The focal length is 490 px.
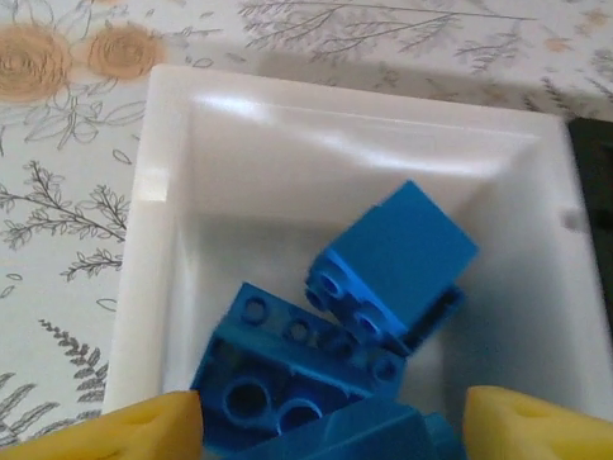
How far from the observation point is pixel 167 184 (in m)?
0.119

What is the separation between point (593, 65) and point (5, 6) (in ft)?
0.969

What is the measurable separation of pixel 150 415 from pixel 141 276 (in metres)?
0.037

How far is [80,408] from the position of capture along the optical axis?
0.166m

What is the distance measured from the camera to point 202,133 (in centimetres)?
14.4

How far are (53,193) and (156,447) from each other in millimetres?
144

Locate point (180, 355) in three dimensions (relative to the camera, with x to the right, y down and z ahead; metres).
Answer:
(-0.044, 0.044, 0.174)

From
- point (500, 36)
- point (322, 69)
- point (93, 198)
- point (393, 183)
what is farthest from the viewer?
point (500, 36)

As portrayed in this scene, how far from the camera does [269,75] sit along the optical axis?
0.744 ft

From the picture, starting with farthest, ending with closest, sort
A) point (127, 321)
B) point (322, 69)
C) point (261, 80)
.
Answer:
point (322, 69), point (261, 80), point (127, 321)

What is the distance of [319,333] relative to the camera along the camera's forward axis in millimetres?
150

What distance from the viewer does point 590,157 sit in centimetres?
14.2

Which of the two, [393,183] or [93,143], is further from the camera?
[93,143]

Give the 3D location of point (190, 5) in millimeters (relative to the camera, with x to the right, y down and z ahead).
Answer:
(-54, -105, 232)

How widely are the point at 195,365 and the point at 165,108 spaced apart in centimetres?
9.4

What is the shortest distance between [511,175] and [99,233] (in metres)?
0.147

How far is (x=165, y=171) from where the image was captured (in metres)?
0.120

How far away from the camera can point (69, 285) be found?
179 mm

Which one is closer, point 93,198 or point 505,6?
point 93,198

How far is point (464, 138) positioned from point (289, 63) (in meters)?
0.115

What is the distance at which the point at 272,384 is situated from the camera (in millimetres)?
135

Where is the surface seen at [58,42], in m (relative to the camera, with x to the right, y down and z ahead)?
(-0.105, -0.080, 0.213)

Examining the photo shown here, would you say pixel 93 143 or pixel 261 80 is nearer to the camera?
pixel 261 80
